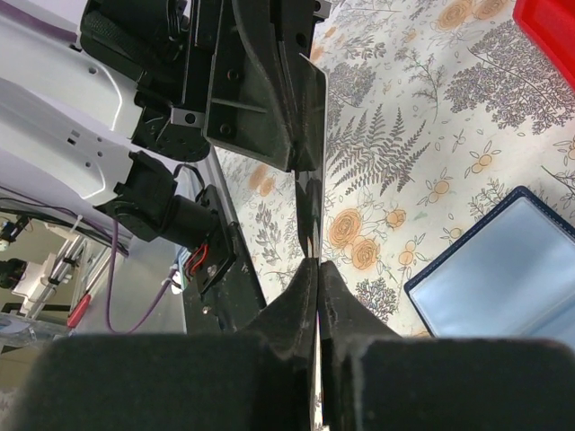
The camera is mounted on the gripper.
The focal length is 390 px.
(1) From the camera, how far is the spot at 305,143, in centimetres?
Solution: Estimated at 17.0 centimetres.
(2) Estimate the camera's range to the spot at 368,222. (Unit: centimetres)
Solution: It's 33.4 centimetres away.
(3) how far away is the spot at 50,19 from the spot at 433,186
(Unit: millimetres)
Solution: About 316 millimetres, straight-line.
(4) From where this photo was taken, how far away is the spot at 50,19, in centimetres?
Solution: Its depth is about 30.6 centimetres.
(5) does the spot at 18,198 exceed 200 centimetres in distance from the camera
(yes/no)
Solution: no
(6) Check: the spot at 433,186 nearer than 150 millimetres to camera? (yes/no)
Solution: no
